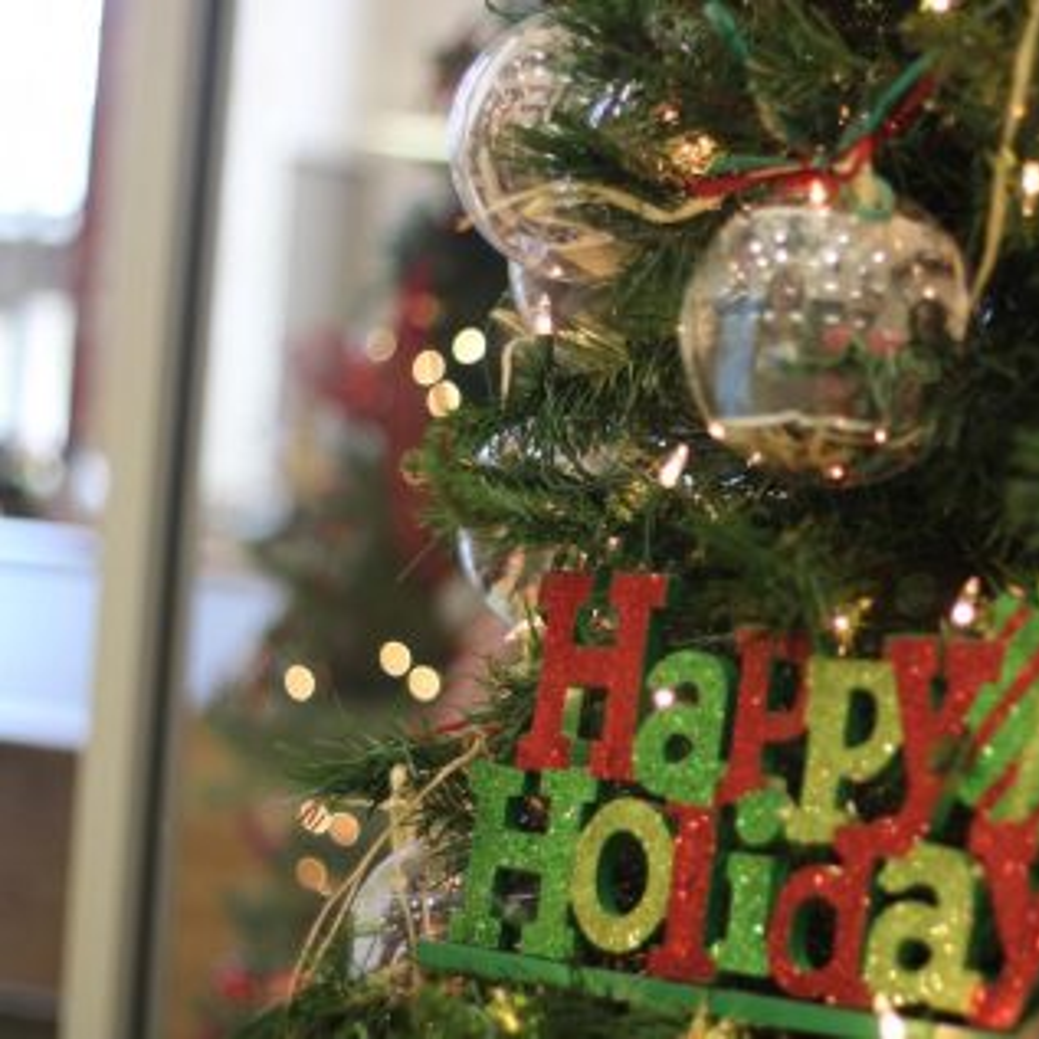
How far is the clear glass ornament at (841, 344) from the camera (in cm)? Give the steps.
Endpoints: (677, 332), (966, 332)
Real span ≈ 7.6 cm
Span in pixels = 966 - 677 = 289 px
Focal length ≈ 4000 px
Depth = focal length * real span / span in pixels = 4000 * 7.6 / 289 = 105.2 cm
